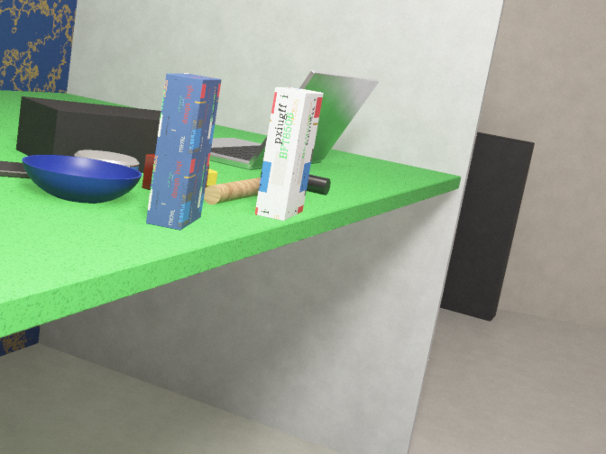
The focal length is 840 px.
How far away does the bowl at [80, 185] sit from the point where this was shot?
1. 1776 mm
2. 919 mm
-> 2.
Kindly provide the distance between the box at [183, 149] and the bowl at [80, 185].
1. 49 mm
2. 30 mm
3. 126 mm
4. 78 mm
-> 3.
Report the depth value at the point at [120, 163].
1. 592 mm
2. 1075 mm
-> 2.
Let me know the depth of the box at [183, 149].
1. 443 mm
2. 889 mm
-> 2.
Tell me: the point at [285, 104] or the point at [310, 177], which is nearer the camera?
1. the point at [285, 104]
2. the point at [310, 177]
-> 1.
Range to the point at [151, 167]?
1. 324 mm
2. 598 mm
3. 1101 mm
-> 3.
